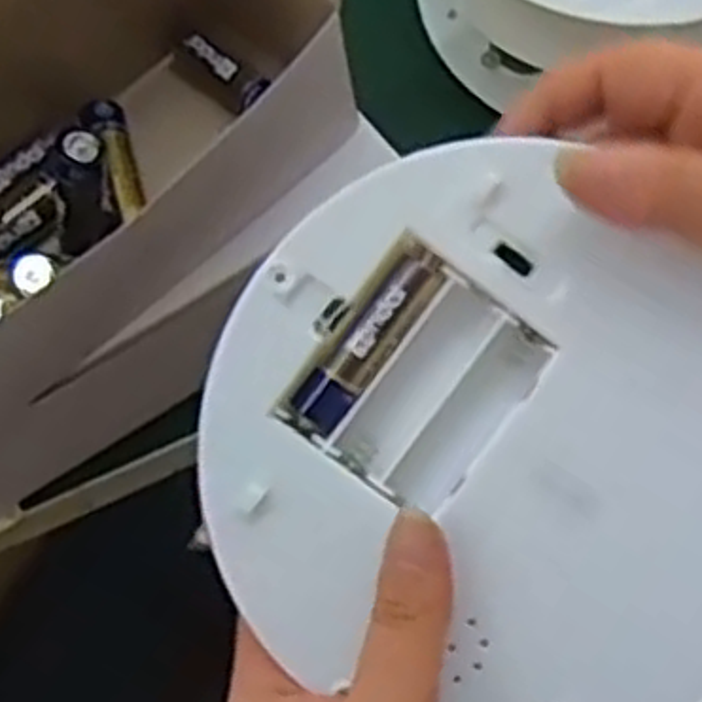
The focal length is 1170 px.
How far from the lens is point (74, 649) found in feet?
3.661

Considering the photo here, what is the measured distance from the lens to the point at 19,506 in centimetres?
39.5

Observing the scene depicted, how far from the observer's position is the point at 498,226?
11.34 inches

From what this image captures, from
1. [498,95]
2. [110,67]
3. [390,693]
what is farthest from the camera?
[498,95]

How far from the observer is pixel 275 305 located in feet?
0.948

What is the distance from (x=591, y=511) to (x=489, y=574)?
1.18 inches

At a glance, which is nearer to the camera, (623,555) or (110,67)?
(623,555)

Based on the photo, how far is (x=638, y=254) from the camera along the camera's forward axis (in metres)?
0.284

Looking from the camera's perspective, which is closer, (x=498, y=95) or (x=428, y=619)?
(x=428, y=619)

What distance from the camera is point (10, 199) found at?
14.58 inches

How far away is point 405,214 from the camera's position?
0.288 meters

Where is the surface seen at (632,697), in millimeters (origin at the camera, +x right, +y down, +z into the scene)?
(70, 87, 281)

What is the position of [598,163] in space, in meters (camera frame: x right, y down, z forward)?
(0.057, -0.043, 0.267)

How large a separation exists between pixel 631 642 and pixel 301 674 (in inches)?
3.24

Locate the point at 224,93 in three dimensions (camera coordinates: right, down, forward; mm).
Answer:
(-38, -80, 391)

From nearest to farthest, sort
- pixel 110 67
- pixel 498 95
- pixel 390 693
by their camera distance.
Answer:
pixel 390 693, pixel 110 67, pixel 498 95

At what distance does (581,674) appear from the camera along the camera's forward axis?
28.3 cm

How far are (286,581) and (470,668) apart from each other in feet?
0.165

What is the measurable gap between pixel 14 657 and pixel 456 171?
94.3cm

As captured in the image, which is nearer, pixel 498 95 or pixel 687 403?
pixel 687 403

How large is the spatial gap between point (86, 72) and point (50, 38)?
1.4 cm

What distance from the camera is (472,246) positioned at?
0.947 ft

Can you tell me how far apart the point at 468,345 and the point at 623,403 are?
0.138 feet
